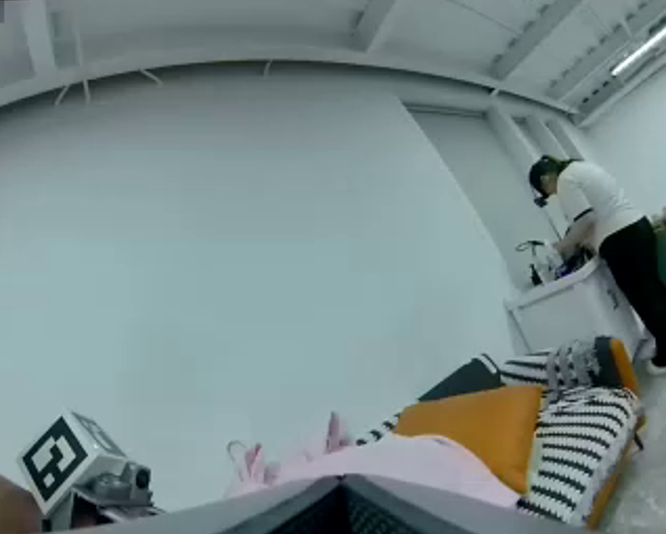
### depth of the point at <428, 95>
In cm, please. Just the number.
234.8

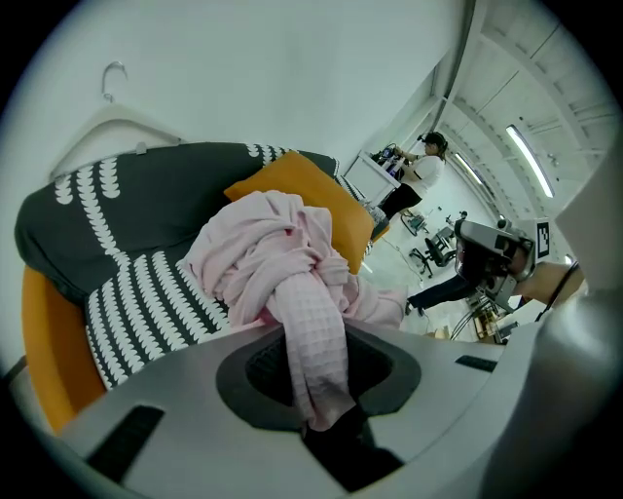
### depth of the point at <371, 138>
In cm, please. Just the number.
108.3

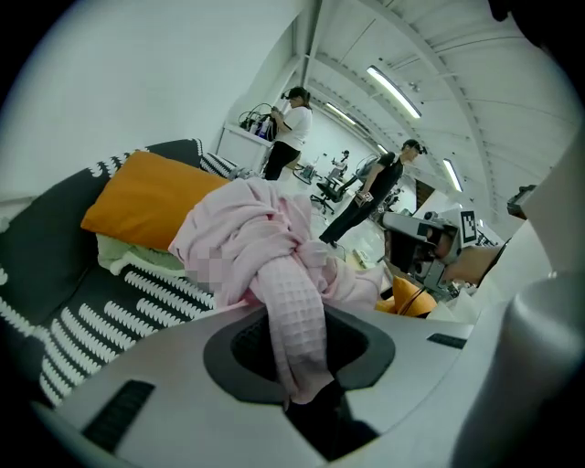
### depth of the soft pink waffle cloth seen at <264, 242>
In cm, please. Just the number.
10.2

